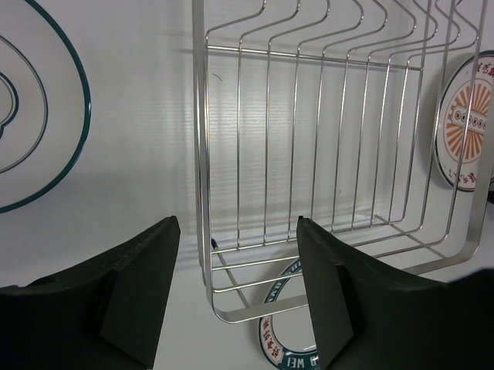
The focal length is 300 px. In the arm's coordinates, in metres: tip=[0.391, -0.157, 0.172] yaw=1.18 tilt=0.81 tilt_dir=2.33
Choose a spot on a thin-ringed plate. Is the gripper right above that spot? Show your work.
Thin-ringed plate: at (45, 100)
Where the gripper would land: (202, 199)
Gap right in the image ≈ -0.103 m
Gap up in the image ≈ 0.073 m
Image right, in the arm's axes = (cos(yaw), sin(yaw)) = (cos(1.18), sin(1.18)) = (0.381, 0.925)
Image up, in the arm's axes = (-sin(yaw), cos(yaw)) = (-0.925, 0.381)
Move = gap right · image right + gap up · image up = -0.103 · (0.381, 0.925) + 0.073 · (-0.925, 0.381) = (-0.107, -0.067) m
Goal = tip + move = (0.391, -0.157) + (-0.107, -0.067) = (0.284, -0.224) m
Length of the move = √((-0.107)² + (-0.067)²) = 0.126 m
Lined up (within 0.02 m)? 0.126 ≥ 0.02, so no
